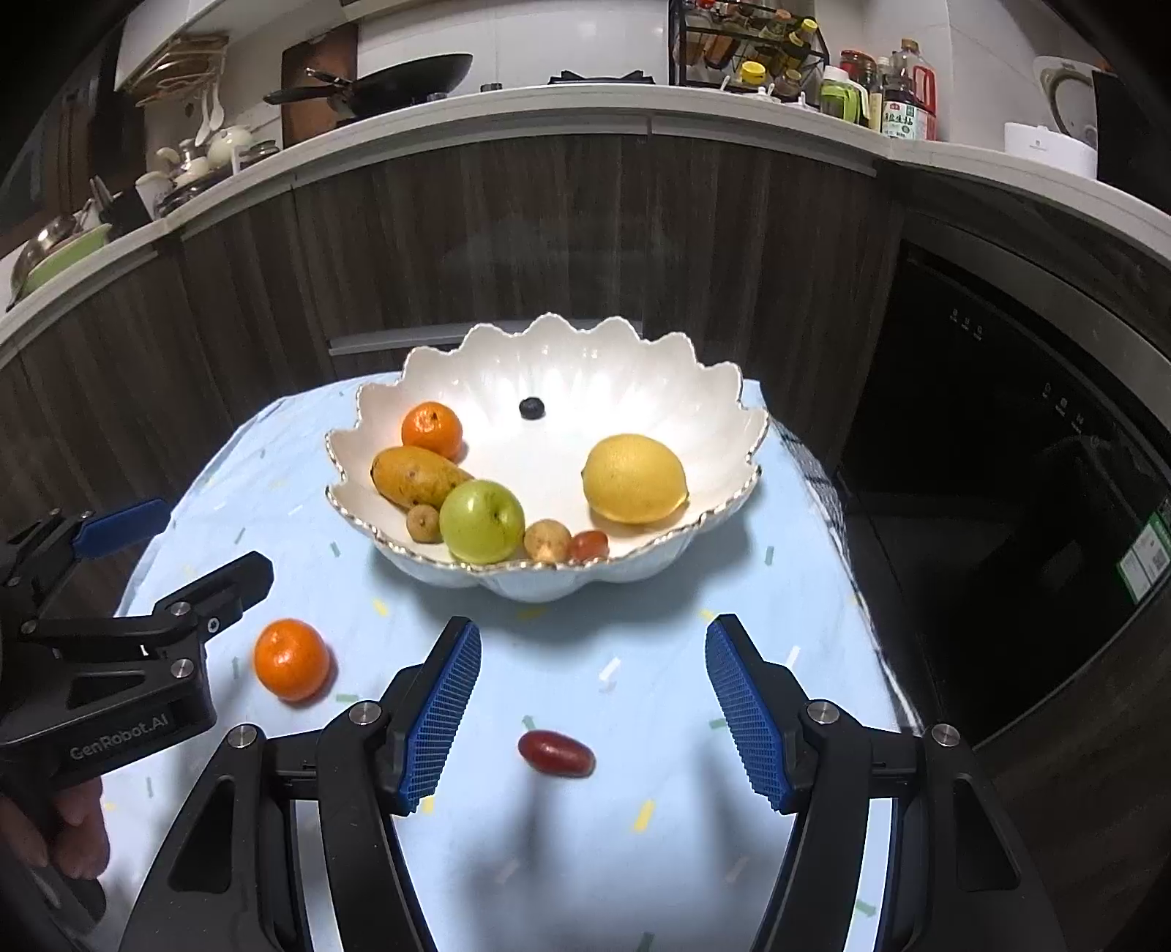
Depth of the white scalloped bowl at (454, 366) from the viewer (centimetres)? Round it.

36 cm

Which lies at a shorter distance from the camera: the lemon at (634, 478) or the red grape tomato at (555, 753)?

the red grape tomato

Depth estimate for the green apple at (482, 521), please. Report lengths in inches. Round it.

9 in

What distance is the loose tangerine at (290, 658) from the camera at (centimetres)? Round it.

18 cm

